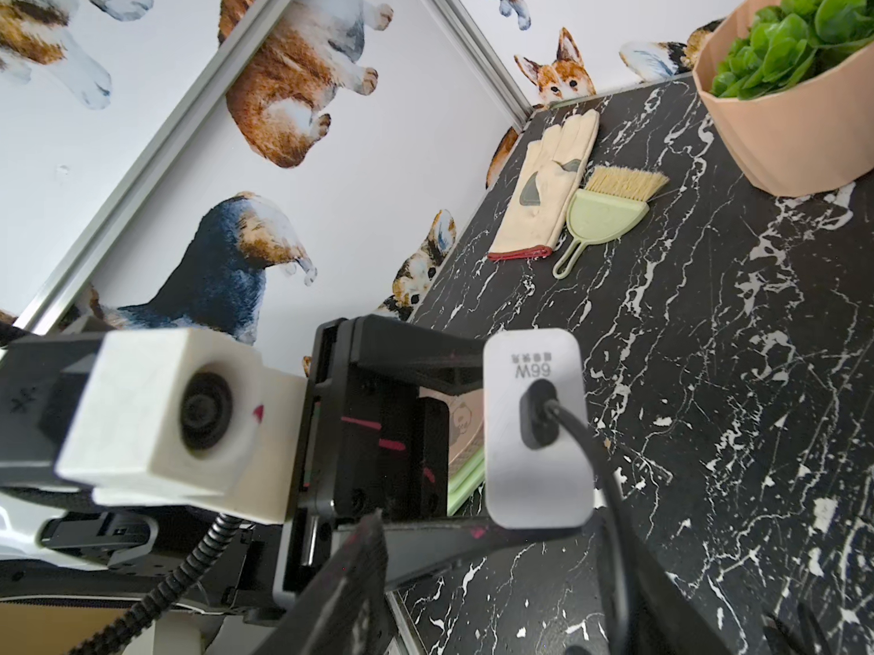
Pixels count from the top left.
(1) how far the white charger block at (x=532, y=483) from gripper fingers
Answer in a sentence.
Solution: The white charger block at (x=532, y=483) is located 1.4 cm from the end effector's fingertips.
